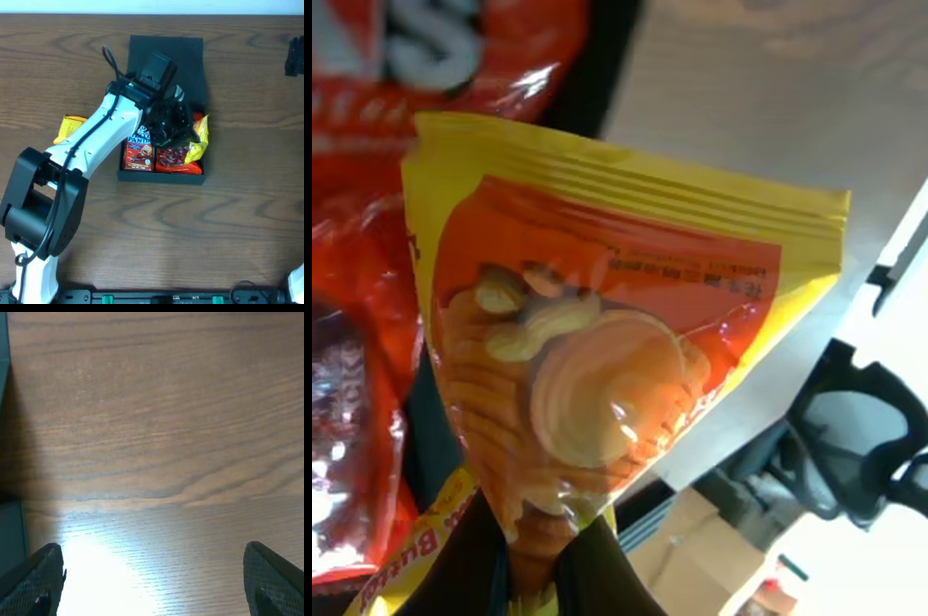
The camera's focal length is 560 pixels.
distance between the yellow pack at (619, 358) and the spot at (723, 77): 23.1 centimetres.
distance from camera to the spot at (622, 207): 7.3 centimetres.
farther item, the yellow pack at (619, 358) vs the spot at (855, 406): The spot at (855, 406).
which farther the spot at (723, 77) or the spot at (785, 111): The spot at (785, 111).
